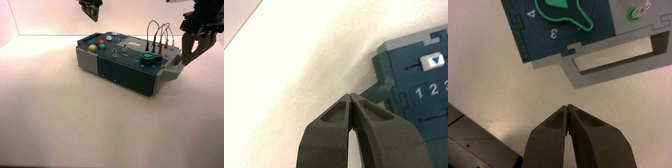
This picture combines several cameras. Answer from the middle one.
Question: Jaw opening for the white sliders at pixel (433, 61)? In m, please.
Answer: 0.015 m

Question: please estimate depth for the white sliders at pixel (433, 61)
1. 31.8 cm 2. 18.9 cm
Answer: 2. 18.9 cm

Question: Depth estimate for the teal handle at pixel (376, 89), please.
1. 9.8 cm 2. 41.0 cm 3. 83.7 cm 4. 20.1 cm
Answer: 4. 20.1 cm

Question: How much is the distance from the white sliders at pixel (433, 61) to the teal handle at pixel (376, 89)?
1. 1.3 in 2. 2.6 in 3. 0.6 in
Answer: 2. 2.6 in

